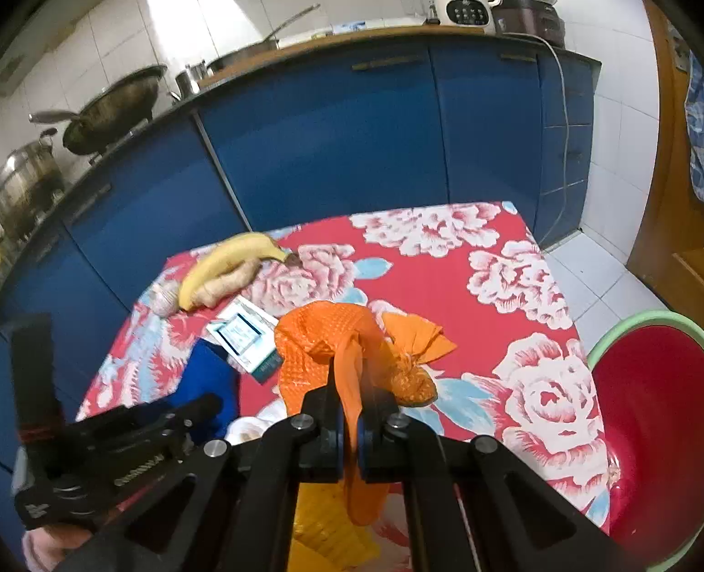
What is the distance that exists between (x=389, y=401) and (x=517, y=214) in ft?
0.971

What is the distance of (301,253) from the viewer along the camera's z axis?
0.326 m

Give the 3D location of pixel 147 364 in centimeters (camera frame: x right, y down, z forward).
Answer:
(-24.1, 9.1, 25.6)

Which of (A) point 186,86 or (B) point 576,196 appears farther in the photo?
(B) point 576,196

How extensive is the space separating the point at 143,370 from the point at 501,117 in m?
0.867

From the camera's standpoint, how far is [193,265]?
398mm

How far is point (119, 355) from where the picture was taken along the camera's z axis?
0.285 metres

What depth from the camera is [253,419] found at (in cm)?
13.7

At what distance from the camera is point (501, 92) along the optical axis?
0.497m

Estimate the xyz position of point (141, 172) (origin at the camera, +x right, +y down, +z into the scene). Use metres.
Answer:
(-0.393, -0.217, 0.385)

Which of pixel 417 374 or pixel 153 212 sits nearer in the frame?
pixel 417 374

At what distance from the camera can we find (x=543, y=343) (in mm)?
168

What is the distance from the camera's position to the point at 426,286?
9.46 inches

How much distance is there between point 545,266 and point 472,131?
49.3cm

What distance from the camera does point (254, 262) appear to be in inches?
12.49

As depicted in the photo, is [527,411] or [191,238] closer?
[527,411]

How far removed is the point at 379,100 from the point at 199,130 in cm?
34.2
